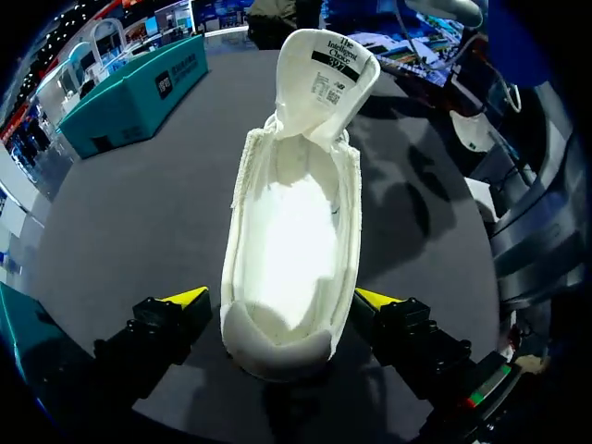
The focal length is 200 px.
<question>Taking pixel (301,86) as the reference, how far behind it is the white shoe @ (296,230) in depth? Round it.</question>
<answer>3 inches</answer>
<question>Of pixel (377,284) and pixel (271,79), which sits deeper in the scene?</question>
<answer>Pixel (271,79)</answer>
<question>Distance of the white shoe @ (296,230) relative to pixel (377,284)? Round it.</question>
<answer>4 inches</answer>
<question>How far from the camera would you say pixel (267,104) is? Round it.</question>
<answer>13 inches</answer>
